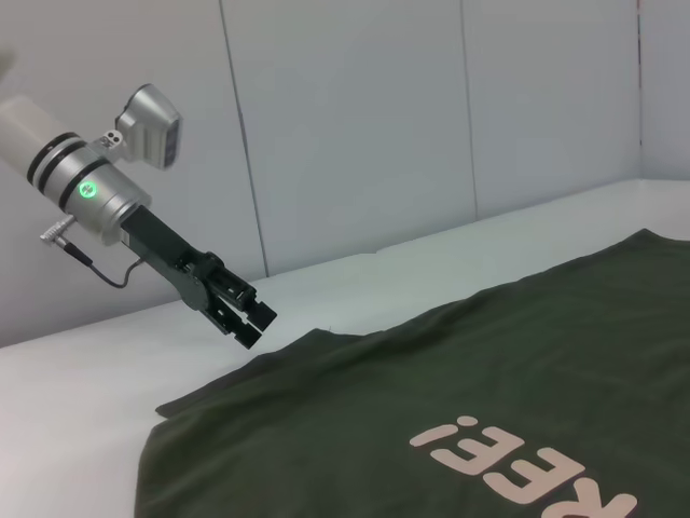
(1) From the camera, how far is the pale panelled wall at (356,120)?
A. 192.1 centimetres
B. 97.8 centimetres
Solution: B
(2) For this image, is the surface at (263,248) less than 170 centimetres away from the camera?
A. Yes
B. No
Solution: A
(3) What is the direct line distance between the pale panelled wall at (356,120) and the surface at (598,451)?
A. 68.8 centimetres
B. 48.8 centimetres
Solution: A
